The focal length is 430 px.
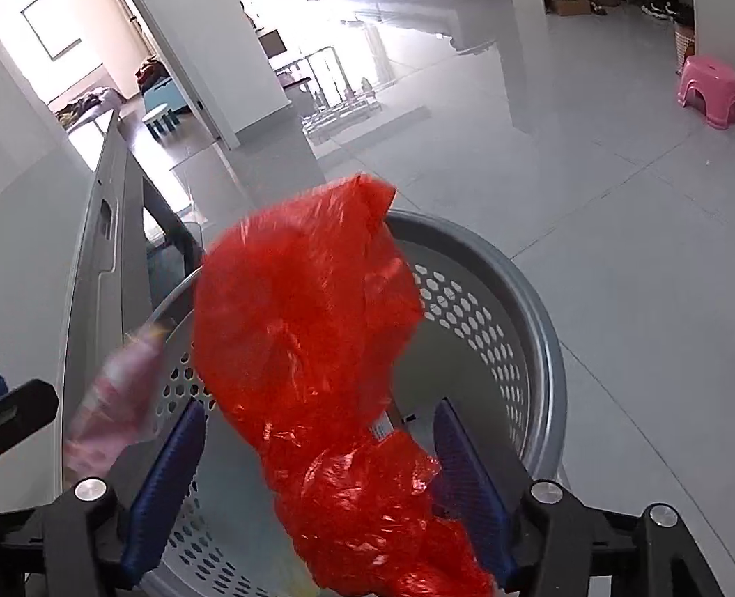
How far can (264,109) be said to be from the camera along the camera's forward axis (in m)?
2.234

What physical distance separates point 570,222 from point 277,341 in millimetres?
1256

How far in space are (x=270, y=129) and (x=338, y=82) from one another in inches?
22.65

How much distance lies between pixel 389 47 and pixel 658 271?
2.465 metres

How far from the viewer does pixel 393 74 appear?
2.295 meters

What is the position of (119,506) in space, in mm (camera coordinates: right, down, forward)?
(-47, 40, 65)

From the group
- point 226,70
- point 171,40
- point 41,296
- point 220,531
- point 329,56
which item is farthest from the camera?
point 329,56

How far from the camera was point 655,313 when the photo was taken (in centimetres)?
91.4

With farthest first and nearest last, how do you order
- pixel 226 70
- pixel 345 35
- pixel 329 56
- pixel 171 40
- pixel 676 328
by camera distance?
pixel 345 35
pixel 329 56
pixel 226 70
pixel 171 40
pixel 676 328

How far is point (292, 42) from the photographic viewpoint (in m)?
3.587

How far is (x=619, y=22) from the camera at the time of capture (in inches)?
84.42

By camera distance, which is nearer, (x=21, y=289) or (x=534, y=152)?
(x=21, y=289)

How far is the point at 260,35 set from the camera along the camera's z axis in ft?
8.236

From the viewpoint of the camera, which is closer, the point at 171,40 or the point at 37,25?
the point at 171,40

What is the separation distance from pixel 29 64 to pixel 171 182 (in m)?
4.425

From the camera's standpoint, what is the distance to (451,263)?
24.8cm

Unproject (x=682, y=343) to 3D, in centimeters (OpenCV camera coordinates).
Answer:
(78.0, 10.3, 83.9)

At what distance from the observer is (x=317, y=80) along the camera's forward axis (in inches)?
101.94

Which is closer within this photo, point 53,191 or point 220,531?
point 220,531

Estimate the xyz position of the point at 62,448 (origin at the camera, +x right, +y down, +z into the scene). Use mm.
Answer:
(-176, 89, 193)

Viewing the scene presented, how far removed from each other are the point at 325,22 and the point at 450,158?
11.053ft

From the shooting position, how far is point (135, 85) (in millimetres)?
4710

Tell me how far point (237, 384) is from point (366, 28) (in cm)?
390.4
